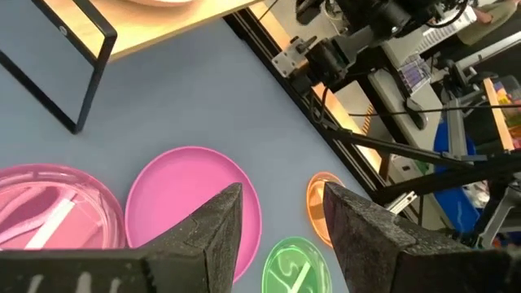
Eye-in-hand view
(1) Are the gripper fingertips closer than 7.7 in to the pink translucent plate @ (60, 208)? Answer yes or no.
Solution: No
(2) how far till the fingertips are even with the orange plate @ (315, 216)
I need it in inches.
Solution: 13.7 in
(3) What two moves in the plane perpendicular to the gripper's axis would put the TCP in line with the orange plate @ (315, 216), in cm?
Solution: Right by 9.3 cm, down by 24.8 cm
